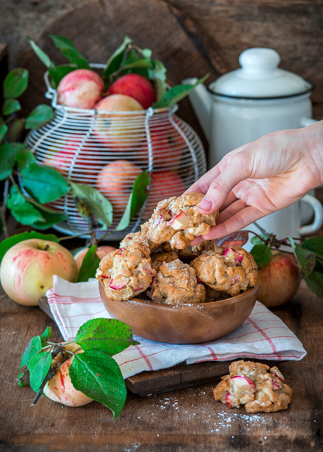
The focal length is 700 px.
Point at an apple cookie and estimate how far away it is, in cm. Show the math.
Position in the image: (254, 388)
Edge pixels: (218, 383), (291, 393)
Size in pixels = √((291 - 218)² + (393 - 383)²) = 74 px
Real size ≈ 6.6 cm
Depth = focal length · real size / size in pixels = 700 · 6.6 / 74 = 62.4 cm
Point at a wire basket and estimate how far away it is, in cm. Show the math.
Position in the image: (117, 157)
Edge pixels: (31, 149), (205, 163)
Size in pixels = √((205 - 31)² + (163 - 149)²) = 175 px
Real size ≈ 23.0 cm
Depth = focal length · real size / size in pixels = 700 · 23.0 / 175 = 92.0 cm
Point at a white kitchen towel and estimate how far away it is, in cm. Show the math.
Position in the image: (167, 355)
Edge pixels: (53, 313), (304, 353)
Size in pixels = √((304 - 53)² + (353 - 313)²) = 254 px
Real size ≈ 24.5 cm
Depth = focal length · real size / size in pixels = 700 · 24.5 / 254 = 67.5 cm
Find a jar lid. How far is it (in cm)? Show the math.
Position in the image: (260, 77)
Edge pixels: (210, 84), (309, 81)
Size in pixels = √((309 - 210)² + (84 - 81)²) = 99 px
Real size ≈ 13.1 cm
Depth = focal length · real size / size in pixels = 700 · 13.1 / 99 = 92.6 cm
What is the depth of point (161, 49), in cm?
106.5
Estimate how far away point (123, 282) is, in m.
0.639
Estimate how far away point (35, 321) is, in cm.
75.9
